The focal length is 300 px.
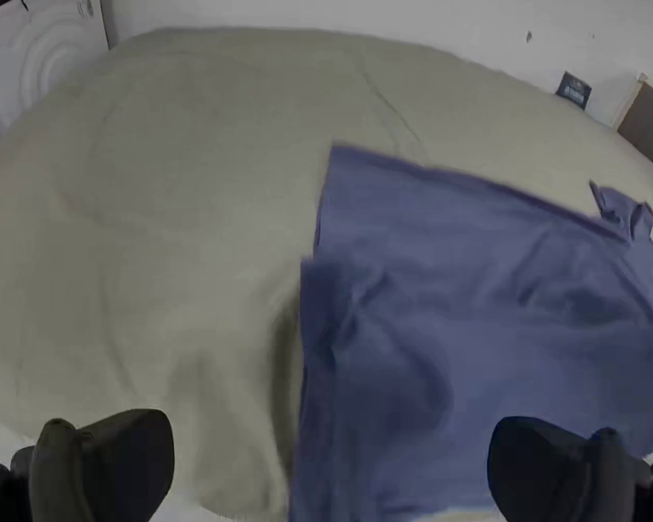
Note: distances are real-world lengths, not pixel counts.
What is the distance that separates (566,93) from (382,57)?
0.923m

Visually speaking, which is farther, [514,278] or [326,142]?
[326,142]

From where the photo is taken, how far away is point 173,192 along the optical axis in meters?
0.258

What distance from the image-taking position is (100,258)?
0.703 feet

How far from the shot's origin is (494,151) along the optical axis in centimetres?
36.9

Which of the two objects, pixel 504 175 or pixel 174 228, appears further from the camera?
pixel 504 175

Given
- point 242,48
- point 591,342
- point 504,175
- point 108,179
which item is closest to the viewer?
point 591,342

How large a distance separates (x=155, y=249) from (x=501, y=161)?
0.427 meters

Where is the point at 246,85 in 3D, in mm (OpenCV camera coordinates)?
(-126, -277, 407)

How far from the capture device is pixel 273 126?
1.085 feet

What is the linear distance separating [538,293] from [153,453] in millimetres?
294

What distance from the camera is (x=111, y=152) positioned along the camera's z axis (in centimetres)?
29.8

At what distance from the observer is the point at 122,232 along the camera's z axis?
230 mm

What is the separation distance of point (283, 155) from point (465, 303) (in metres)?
0.225

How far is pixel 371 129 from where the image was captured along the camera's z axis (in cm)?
34.6

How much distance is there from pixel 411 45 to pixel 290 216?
0.912 meters

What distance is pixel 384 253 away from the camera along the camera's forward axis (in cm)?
23.4

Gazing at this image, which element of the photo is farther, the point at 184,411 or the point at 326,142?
the point at 326,142

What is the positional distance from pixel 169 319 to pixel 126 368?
0.048 metres

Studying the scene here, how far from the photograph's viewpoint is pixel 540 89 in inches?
33.02

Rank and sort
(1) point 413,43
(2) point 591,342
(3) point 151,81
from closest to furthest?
(2) point 591,342
(3) point 151,81
(1) point 413,43

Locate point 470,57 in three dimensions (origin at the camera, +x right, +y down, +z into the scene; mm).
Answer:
(517, -757, 844)

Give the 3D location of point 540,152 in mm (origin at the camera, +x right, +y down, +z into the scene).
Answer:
(369, -197, 409)
